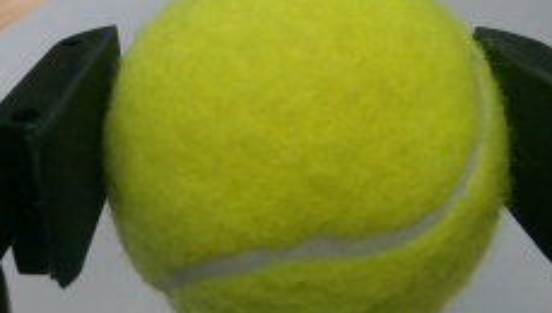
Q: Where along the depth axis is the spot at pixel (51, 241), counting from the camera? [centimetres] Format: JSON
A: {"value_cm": 8.0}
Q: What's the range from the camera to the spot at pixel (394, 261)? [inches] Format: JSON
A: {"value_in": 3.1}
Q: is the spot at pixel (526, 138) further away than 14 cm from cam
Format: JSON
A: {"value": false}
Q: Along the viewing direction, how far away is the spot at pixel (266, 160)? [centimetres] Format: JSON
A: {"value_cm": 7.5}
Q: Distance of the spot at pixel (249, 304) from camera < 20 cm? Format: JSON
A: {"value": true}
